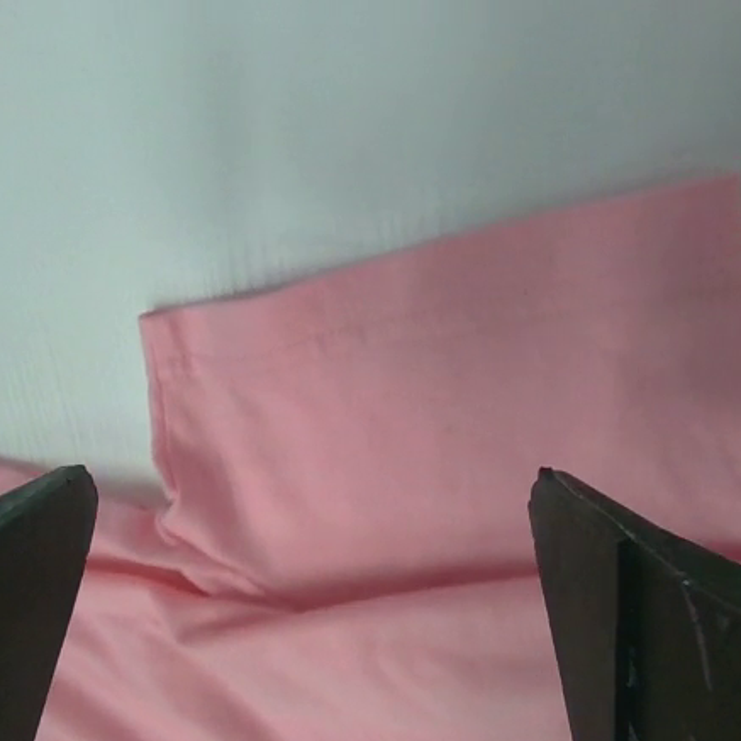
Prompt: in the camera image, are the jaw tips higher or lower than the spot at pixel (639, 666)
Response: In the camera image, the jaw tips appear higher than the spot at pixel (639, 666).

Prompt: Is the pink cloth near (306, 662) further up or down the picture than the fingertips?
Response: The pink cloth near (306, 662) is further down in the picture.

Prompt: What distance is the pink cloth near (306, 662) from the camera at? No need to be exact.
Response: The pink cloth near (306, 662) sits about 0.25 m away.

